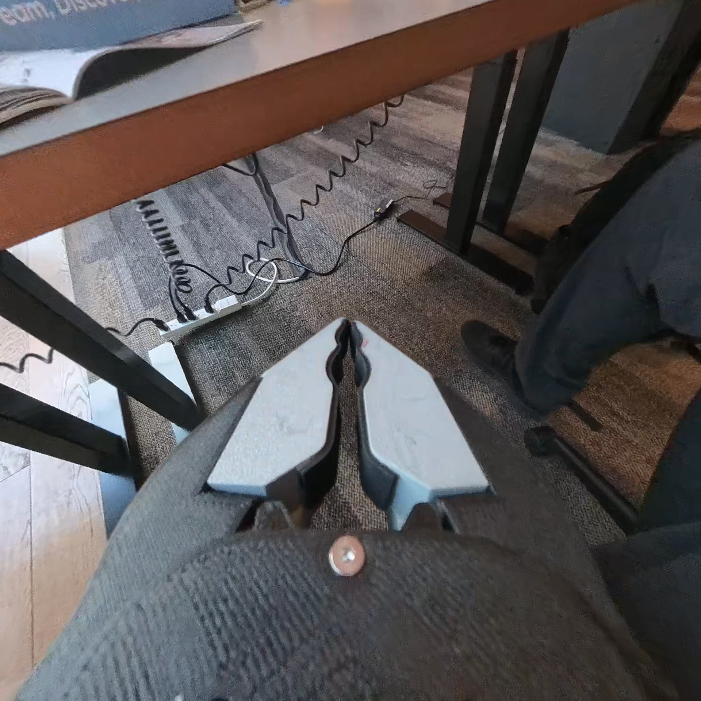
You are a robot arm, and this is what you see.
The grey carpet at (398,280) is further than the long blue box at (95,19) by how much? In millimeters, please.
Answer:
Close to 782 mm.
What's the depth of the white power strip at (201,314) in this frame? In millimeters, please.
Answer:
Looks like 972 mm.
So how far away from us is the spot at (635,222) in this picture? In millimeters, please.
Answer:
The camera is 382 mm from the spot at (635,222).
Check which of the spot at (564,35) and the spot at (322,167) is farther from the camera.
Answer:
The spot at (322,167) is the farther one.
distance camera the open magazine at (57,76)
In millimeters, please.
Answer:
That's 165 mm.
